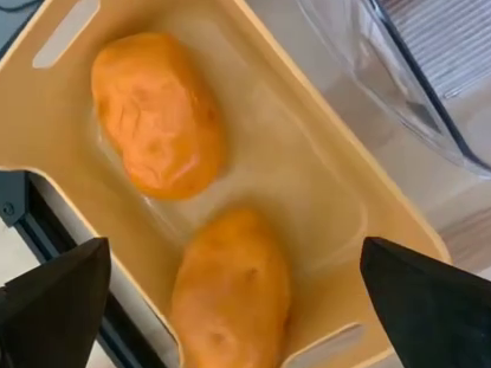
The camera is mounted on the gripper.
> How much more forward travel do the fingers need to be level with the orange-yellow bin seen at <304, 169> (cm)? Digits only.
12.0
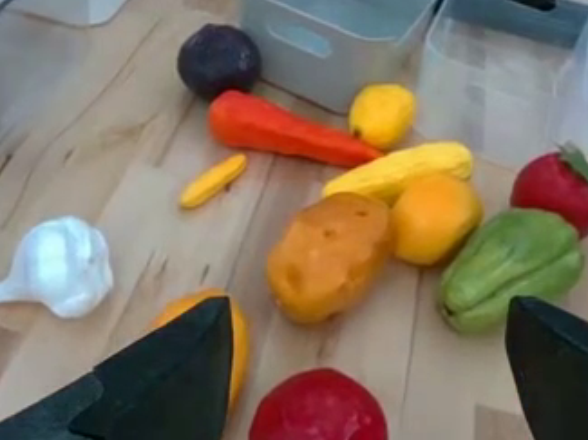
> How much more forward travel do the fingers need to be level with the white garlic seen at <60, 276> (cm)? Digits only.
18.4
